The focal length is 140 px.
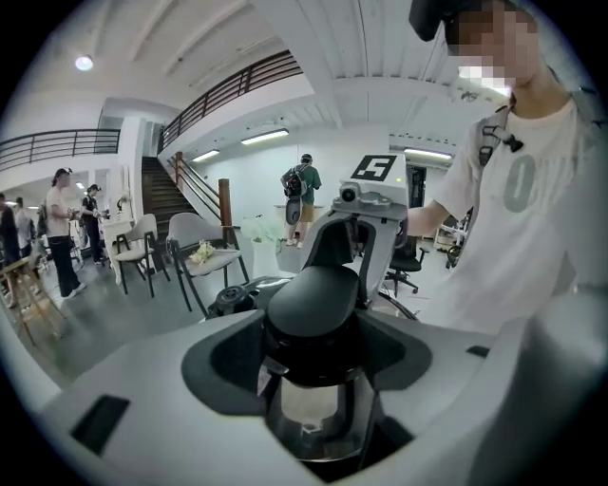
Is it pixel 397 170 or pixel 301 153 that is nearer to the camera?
pixel 397 170

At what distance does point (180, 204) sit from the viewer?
270.7cm

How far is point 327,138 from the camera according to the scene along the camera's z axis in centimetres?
288.5

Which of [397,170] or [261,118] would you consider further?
[261,118]

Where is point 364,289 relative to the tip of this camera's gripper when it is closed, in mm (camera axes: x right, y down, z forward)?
(38, -14, 1)

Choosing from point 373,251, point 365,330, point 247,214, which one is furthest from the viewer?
point 247,214

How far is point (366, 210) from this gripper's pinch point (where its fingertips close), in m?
0.123

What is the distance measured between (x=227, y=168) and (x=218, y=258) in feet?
13.707

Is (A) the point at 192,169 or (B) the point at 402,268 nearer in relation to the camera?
(B) the point at 402,268

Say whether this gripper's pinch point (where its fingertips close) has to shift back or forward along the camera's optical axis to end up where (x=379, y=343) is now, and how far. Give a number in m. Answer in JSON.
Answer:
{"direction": "back", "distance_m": 0.050}

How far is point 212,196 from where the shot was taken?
2.822 metres

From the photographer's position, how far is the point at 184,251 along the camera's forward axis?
874mm

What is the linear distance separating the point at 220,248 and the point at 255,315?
1361 mm

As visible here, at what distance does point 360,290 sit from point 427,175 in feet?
19.381

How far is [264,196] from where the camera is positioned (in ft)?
12.051

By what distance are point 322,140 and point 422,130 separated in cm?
240.4

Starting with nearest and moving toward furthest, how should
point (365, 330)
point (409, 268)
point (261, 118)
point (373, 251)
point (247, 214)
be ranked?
point (365, 330) < point (373, 251) < point (409, 268) < point (261, 118) < point (247, 214)

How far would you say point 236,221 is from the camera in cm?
420.7

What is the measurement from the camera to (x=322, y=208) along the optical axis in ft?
9.761

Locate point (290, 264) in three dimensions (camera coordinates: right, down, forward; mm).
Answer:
(-284, 363, 2184)

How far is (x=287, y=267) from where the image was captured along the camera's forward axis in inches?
83.29

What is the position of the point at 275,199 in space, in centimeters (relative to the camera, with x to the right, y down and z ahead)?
(-87.5, -107.3, 361.1)

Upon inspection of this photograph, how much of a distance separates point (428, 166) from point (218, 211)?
20.758 feet

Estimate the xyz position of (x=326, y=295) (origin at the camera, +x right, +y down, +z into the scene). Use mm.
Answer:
(13, 40, 100)

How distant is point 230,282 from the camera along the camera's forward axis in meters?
1.664

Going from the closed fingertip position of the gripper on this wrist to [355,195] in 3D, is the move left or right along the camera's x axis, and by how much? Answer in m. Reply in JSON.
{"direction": "right", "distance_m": 0.050}

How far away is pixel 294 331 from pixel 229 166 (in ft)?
16.420
